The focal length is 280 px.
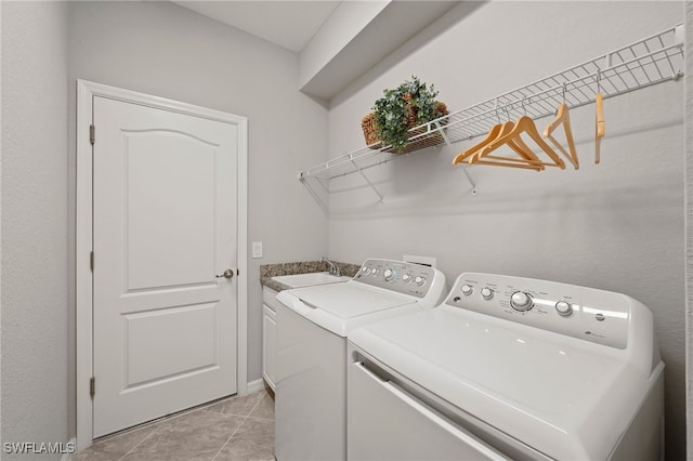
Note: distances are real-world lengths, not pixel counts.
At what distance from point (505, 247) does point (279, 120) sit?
195 centimetres

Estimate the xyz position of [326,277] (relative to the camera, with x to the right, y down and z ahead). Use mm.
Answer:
(-169, 398, 2373)

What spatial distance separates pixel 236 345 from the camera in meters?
2.11

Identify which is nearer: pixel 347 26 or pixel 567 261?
pixel 567 261

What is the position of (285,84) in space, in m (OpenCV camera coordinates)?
(-0.52, -1.24, 2.39)

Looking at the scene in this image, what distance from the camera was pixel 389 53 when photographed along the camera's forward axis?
6.24 feet

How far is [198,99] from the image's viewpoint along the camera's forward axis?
78.7 inches

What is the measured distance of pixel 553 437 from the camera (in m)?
0.47

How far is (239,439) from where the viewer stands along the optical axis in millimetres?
1666

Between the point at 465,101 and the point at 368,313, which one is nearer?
the point at 368,313

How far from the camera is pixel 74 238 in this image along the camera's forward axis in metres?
1.59

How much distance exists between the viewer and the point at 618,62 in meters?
0.97

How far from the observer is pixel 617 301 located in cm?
81

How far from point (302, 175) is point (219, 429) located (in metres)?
1.89

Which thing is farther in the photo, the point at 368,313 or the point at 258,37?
the point at 258,37

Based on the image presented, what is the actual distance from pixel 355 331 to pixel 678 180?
111 cm

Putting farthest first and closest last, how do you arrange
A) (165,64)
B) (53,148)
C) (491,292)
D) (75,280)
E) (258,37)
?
(258,37) > (165,64) > (75,280) > (53,148) > (491,292)

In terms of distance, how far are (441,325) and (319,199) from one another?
1.79 m

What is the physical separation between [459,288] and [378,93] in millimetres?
1503

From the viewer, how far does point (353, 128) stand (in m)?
2.28

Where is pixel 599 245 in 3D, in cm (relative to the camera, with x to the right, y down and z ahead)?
(91, 5, 102)

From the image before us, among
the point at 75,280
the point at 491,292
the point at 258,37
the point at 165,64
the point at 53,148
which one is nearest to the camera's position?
the point at 491,292

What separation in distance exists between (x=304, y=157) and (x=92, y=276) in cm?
167
